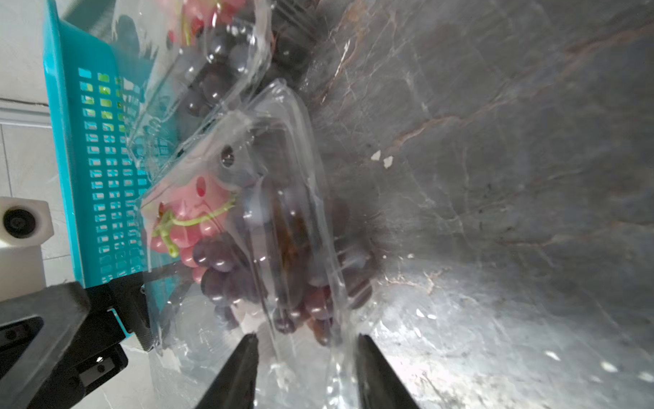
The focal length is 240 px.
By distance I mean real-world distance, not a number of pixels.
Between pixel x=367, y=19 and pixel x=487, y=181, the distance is 9.5 centimetres.
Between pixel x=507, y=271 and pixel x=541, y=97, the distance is 6.2 centimetres.
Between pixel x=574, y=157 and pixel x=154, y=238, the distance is 19.5 centimetres.
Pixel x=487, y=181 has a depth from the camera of 10.5 centimetres.
